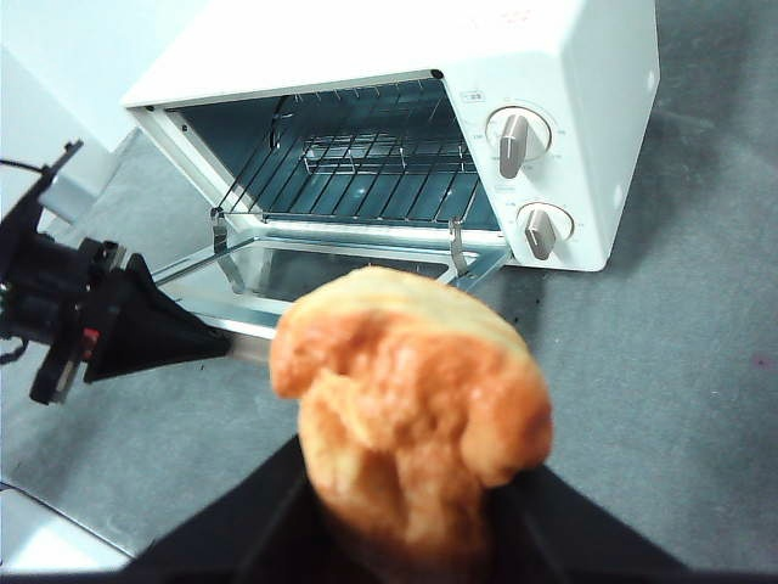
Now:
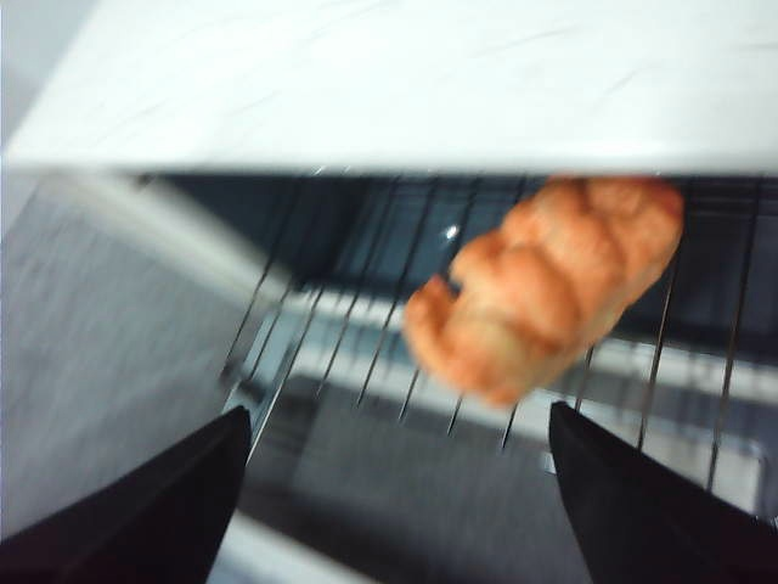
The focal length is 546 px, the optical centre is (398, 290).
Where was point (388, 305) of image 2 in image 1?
[315, 222]
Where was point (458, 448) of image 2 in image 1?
hidden
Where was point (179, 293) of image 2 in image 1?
[186, 241]
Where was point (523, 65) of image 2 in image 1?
[334, 52]
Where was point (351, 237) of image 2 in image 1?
[301, 193]
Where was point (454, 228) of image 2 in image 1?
[361, 188]
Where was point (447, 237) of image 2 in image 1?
[357, 193]
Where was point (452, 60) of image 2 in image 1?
[315, 52]
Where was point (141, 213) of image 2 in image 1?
[181, 144]
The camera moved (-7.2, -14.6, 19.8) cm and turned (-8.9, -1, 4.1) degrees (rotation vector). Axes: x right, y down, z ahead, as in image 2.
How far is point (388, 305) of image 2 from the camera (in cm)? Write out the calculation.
Match in image 1: (315, 222)
Lens distortion: small
With the camera's turn undone = (315, 222) rotated by (8.9, 1, -4.1) degrees = (314, 140)
Parallax in y = 140 - 305 = -165 px
Pixels from centre = 140 - 290 = -150 px
Depth = (focal length * move down - pixels from centre * move ahead) / parallax = (546 * (-14.6) - (-150) * 19.8) / (-165) = (-7971.6 - (-2970)) / (-165) = -5001.6 / (-165) = 30.3 cm
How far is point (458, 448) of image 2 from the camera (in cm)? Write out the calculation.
Match in image 1: hidden, so can't triangulate
Estimated depth ~ 29.4 cm
